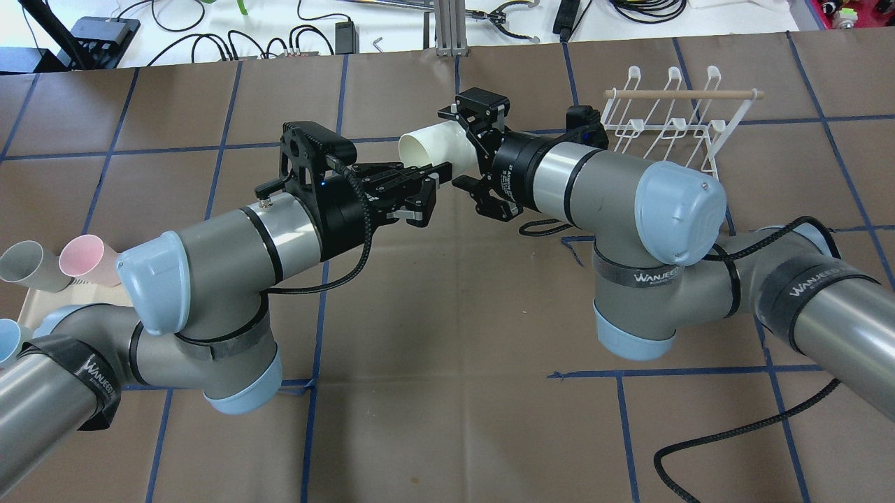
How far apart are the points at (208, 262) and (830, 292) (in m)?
0.482
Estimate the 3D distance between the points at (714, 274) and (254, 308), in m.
0.413
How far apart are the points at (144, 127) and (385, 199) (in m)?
0.835
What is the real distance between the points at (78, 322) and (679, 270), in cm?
54.7
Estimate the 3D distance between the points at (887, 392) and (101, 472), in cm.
96.9
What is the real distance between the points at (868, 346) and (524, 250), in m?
0.564
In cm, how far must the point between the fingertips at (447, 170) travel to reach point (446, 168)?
1.1
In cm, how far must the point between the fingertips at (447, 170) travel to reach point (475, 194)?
5.0
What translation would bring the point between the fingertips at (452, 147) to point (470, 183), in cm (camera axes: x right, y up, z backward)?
2.3, -4.5, -0.4
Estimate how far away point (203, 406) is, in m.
0.794
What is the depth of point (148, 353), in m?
0.443
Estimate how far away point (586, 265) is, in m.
0.856
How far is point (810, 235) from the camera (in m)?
0.449
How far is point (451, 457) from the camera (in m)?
0.740
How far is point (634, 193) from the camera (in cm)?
38.3
